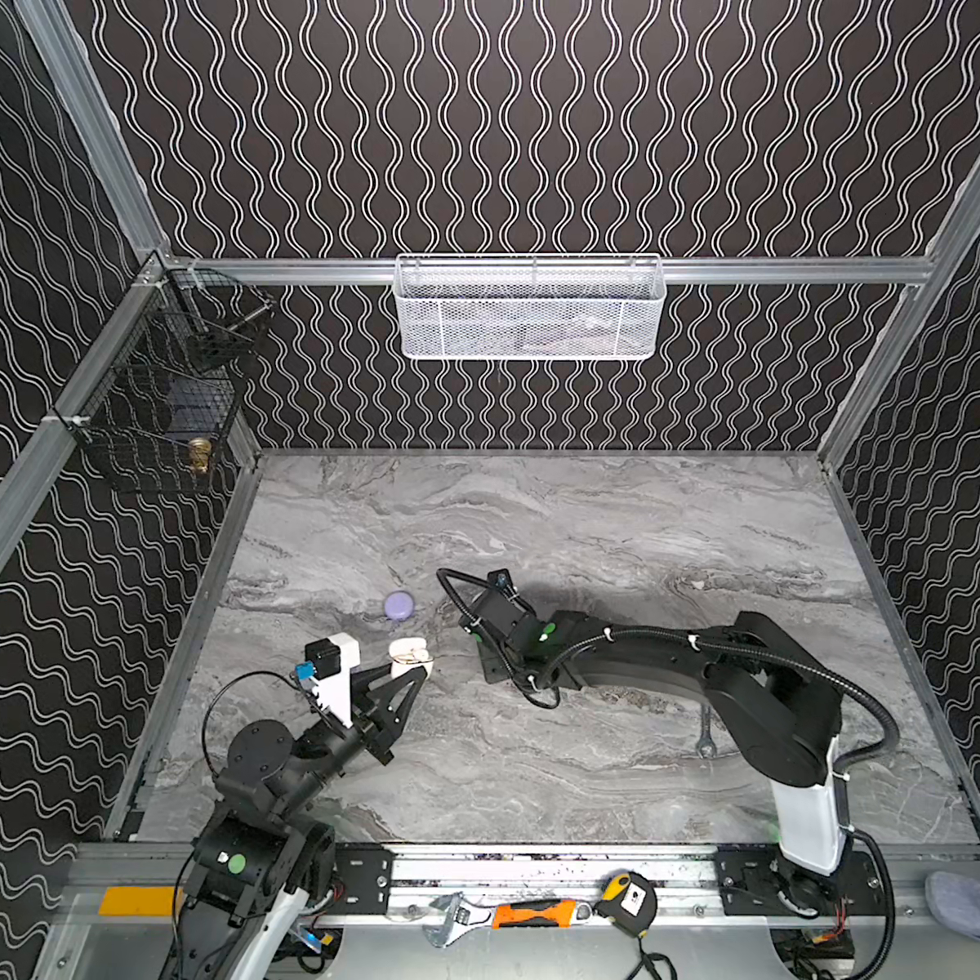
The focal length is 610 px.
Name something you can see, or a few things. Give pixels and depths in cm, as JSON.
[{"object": "purple earbud charging case", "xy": [399, 606], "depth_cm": 100.4}, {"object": "black wire basket", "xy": [161, 409], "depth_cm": 95.6}, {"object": "adjustable wrench orange handle", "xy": [464, 917], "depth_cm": 73.4}, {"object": "yellow black tape measure", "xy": [628, 900], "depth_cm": 72.2}, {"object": "white wire mesh basket", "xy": [459, 308], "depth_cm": 103.9}]
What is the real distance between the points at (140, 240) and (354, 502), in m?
0.52
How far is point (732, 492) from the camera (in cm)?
117.1
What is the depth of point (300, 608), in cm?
100.8
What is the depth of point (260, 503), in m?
1.15
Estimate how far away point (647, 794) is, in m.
0.83
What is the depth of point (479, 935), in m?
0.73
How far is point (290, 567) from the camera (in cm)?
106.1
